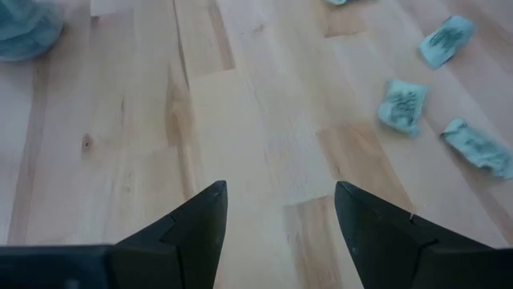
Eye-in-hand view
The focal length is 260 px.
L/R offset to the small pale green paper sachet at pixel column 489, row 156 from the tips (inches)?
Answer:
5.8 inches right, more or less.
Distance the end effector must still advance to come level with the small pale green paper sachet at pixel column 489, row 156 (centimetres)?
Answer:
6.7 centimetres more.
